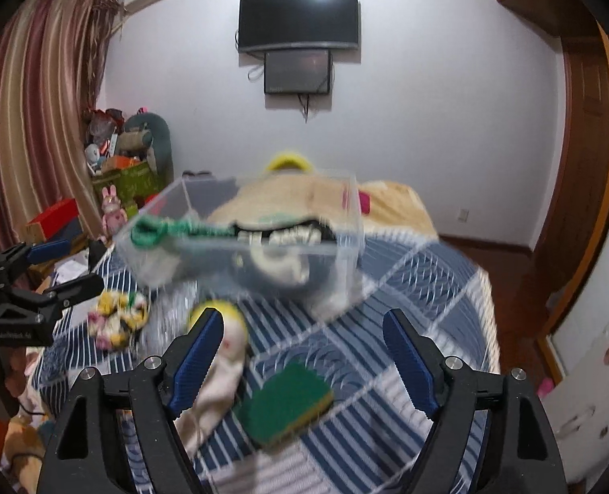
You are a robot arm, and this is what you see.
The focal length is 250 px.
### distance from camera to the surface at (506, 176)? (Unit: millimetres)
1343 millimetres from the camera.

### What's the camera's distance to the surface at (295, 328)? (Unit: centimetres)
It's roughly 21.6 centimetres from the lens.

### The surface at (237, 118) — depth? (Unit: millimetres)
Roughly 1454 millimetres from the viewpoint.

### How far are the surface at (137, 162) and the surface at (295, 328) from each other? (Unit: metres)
Around 1.747 metres, point to point.

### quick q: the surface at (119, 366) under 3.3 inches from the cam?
No

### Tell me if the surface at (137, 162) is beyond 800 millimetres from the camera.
Yes

